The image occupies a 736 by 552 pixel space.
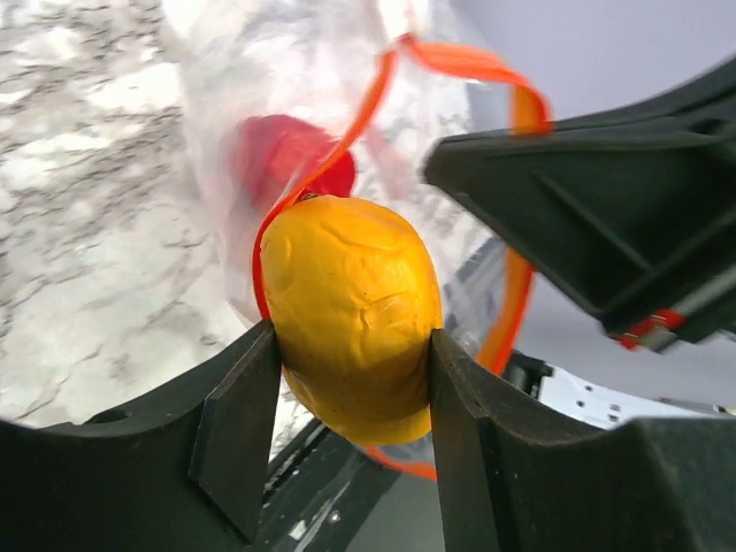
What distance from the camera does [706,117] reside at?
128 mm

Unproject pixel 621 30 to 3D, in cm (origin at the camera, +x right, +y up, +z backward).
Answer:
(29.2, 29.3, -51.9)

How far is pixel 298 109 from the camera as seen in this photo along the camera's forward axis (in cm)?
37.9

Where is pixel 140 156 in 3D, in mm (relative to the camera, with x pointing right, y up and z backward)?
(-144, 78, -279)

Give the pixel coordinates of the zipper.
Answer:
(345, 138)

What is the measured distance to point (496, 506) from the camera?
6.1 centimetres

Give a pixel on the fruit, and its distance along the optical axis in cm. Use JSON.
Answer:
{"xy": [350, 309], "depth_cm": 12.3}

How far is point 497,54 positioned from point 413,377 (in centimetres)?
59.6

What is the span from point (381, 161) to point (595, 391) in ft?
1.02

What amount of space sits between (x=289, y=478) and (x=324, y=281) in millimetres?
325

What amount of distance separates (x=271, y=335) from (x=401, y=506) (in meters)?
0.47

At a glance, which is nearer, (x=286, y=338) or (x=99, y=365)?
(x=286, y=338)

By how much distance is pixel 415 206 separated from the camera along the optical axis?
529 millimetres

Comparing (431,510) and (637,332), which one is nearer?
(637,332)

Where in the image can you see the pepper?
(289, 161)

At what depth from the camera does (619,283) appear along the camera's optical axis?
15.3cm

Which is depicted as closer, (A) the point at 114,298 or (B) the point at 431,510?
(A) the point at 114,298

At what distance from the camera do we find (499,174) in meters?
0.15

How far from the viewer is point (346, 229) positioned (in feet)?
0.42

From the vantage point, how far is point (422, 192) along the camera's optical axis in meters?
0.54
